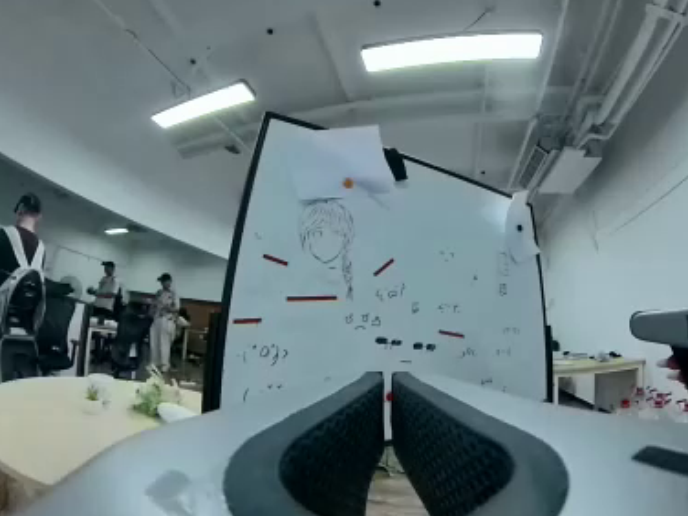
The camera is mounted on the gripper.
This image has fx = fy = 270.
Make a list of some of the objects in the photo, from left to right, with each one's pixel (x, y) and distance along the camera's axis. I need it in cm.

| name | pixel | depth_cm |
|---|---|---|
| ceiling light | [238, 92] | 192.0 |
| white paper sheet | [343, 161] | 77.1 |
| whiteboard | [421, 277] | 82.5 |
| ceiling light | [500, 46] | 149.2 |
| white paper sheet | [520, 242] | 109.9 |
| white desk | [613, 379] | 216.3 |

